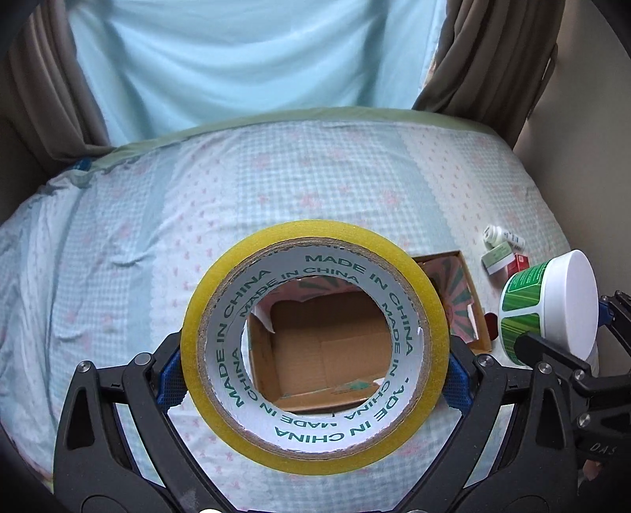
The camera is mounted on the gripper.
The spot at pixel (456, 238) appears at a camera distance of 439 mm.
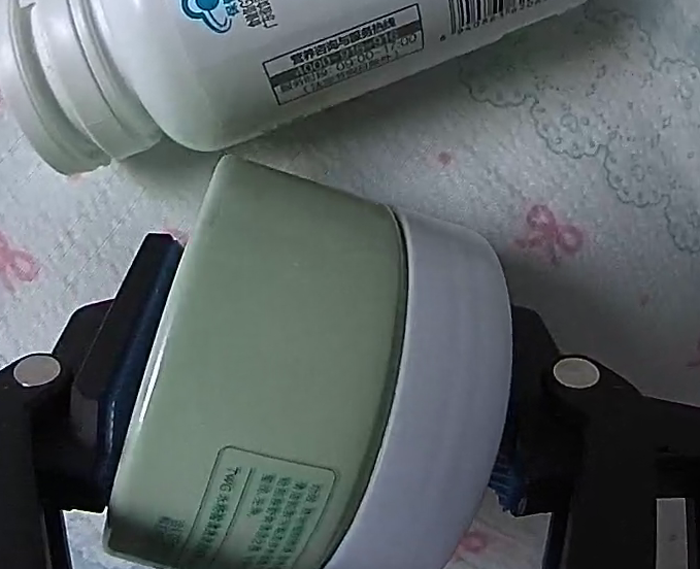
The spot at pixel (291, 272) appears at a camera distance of 77 mm.
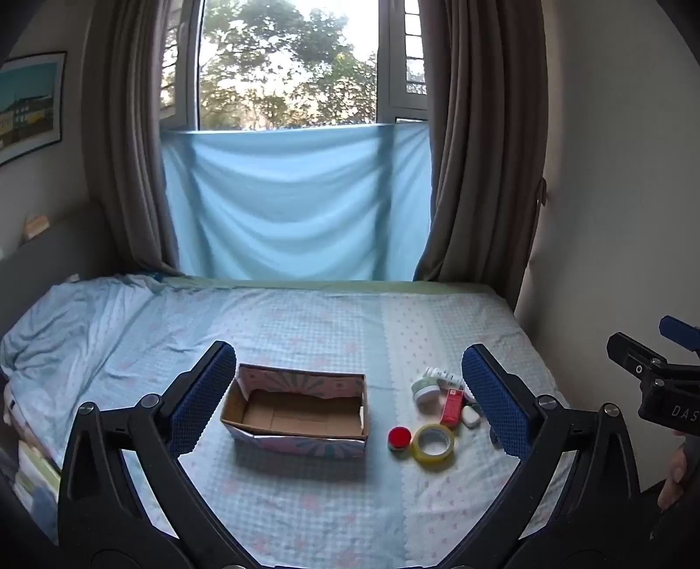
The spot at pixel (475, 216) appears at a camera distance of 944 mm.
